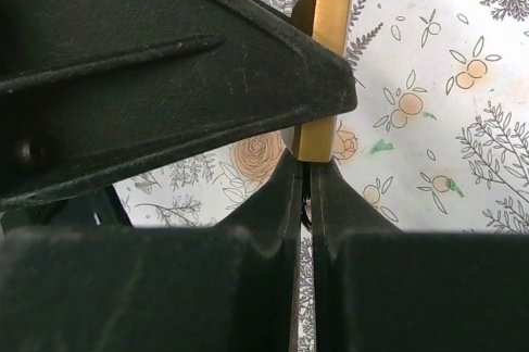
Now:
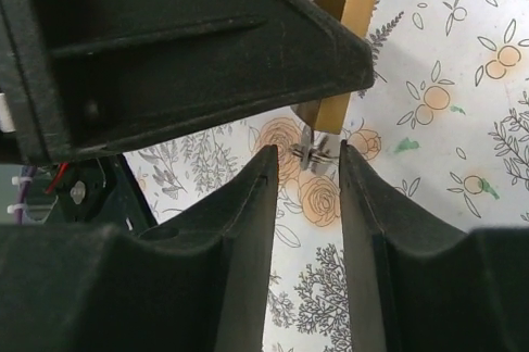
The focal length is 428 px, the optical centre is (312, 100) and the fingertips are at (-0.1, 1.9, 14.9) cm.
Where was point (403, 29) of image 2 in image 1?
[382, 40]
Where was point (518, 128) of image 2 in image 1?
[483, 134]
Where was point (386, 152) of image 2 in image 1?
[361, 152]
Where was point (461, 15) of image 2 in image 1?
[435, 30]
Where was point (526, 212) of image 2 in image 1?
[487, 209]
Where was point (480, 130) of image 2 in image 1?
[449, 135]
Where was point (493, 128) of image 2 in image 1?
[461, 133]
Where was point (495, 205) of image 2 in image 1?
[460, 203]
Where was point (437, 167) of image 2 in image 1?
[408, 167]
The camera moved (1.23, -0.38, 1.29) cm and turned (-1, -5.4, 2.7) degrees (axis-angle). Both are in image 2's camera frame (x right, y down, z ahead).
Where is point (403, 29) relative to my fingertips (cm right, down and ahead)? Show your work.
Match in image 1: (382, 40)
Lens distortion: small
With the camera's turn undone = (382, 40) rotated by (1, 5.4, -2.7) degrees = (421, 27)
Shift in x = 421 - 403 = 18 px
Pixels from centre = 421 - 312 = 109 px
Depth = (focal length * move right - pixels from centre * move ahead) / shift = (428 * 1.23 - 109 * 1.29) / 18 = (526.44 - 140.61) / 18 = 385.83 / 18 = 21.4 cm
Right of the camera = (x - centre x) * depth / focal length = (403 - 312) * 21.4 / 428 = 4.5 cm
Down from the camera = (y - centre y) * depth / focal length = (29 - 100) * 21.4 / 428 = -3.5 cm
From the fingertips = (right, down, depth) - fingertips = (4.5, -3.5, 21.4) - (-0.1, 1.9, 14.9) = (4.6, -5.4, 6.5) cm
Would the fingertips close on that exact spot? no
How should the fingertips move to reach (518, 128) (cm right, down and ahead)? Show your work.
Match in image 1: (483, 134)
Lens distortion: small, but there's too little parallax to triangulate reliably
Depth by eye ≈ 18.0 cm
Right of the camera = (x - centre x) * depth / focal length = (518 - 312) * 18.0 / 428 = 8.7 cm
Down from the camera = (y - centre y) * depth / focal length = (128 - 100) * 18.0 / 428 = 1.2 cm
From the fingertips = (right, down, depth) - fingertips = (8.7, 1.2, 18.0) - (-0.1, 1.9, 14.9) = (8.8, -0.7, 3.1) cm
Would the fingertips close on that exact spot? no
